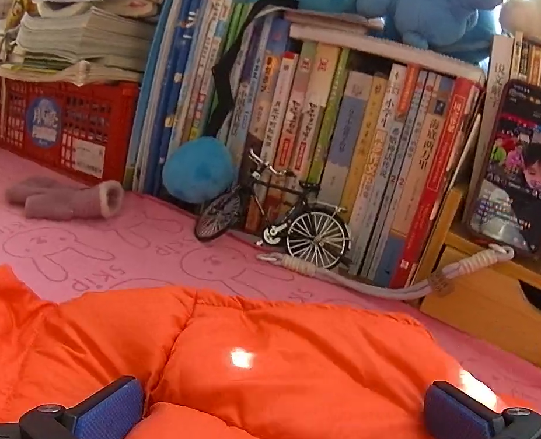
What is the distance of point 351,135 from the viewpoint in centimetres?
43.9

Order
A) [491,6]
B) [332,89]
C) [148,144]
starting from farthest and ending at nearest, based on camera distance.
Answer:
[148,144], [332,89], [491,6]

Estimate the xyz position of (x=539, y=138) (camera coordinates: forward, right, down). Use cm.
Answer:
(34.3, 24.4, -8.3)

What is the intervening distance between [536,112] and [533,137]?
0.027 meters

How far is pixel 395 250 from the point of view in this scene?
0.430m

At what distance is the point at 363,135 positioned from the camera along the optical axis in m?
0.437

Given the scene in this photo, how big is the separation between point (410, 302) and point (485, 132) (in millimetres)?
183

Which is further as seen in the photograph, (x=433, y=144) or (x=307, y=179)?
(x=307, y=179)

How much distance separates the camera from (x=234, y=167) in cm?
46.9

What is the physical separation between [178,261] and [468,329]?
27.5cm

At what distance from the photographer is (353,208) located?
0.449 m

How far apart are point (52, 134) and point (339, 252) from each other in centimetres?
42.9

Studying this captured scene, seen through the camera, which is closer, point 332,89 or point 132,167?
point 332,89

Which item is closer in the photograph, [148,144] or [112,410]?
[112,410]

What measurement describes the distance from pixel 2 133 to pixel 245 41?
45.4 centimetres

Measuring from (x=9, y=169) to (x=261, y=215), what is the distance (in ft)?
1.221

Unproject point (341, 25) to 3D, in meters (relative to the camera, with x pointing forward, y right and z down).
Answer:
(0.412, 0.070, -0.200)

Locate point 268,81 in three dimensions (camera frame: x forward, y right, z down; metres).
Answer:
(0.455, -0.003, -0.149)

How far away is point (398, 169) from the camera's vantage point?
0.420m

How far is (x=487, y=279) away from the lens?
0.348m

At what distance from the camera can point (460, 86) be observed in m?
0.340

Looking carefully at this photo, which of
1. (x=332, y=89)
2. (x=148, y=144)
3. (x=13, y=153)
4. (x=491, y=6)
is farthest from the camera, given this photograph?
(x=13, y=153)

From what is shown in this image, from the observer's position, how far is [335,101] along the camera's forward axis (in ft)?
1.423
